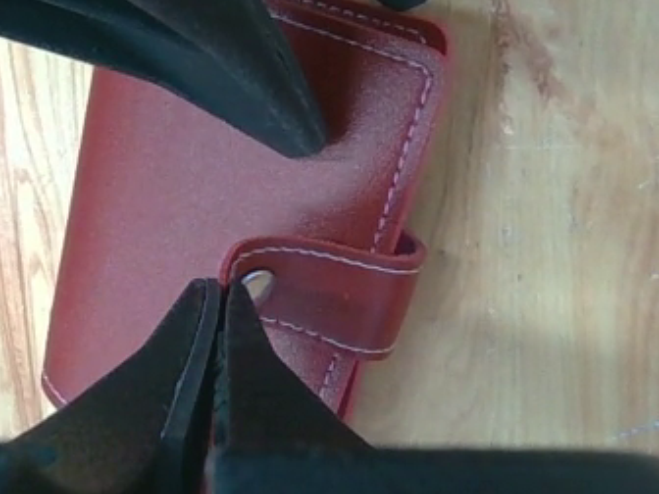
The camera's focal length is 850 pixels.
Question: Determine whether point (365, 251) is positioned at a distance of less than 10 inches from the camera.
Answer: yes

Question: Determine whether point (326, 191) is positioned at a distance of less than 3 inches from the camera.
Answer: no

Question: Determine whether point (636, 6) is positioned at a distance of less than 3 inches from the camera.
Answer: no

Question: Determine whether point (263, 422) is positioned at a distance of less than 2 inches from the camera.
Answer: no

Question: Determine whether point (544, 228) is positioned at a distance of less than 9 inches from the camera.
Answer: yes

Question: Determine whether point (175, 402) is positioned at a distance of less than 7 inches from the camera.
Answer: yes

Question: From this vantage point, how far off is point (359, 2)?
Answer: about 6.0 inches

